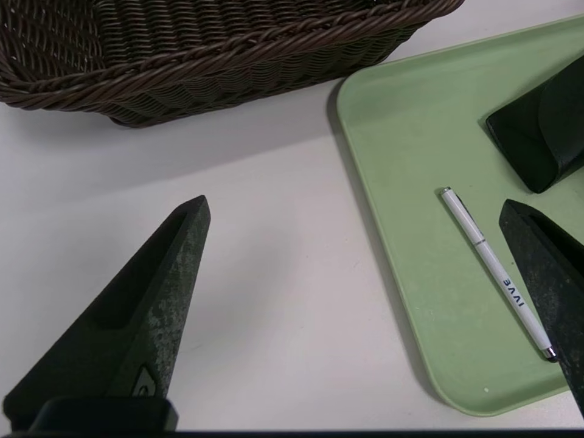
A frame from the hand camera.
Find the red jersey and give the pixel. can't see any red jersey
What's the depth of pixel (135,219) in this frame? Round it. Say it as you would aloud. twelve inches
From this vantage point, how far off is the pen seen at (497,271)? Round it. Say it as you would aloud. ten inches
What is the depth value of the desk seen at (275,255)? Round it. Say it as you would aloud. eleven inches
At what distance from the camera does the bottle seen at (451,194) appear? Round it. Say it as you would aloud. not in view
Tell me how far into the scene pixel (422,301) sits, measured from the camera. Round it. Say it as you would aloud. eleven inches
